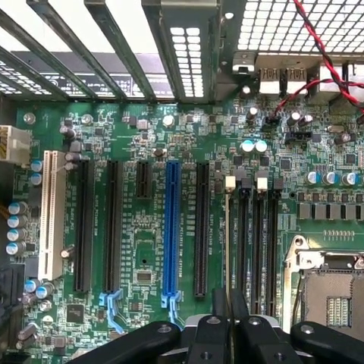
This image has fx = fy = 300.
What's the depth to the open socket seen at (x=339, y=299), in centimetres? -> Approximately 19.5 centimetres.
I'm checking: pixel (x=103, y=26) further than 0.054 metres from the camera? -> Yes
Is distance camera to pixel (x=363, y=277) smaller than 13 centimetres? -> No
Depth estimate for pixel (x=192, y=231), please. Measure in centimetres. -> Maybe 20.9 centimetres.
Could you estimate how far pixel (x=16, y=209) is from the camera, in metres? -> 0.212 metres or so.
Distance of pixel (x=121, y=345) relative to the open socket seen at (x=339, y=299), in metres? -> Around 0.167 metres, point to point.
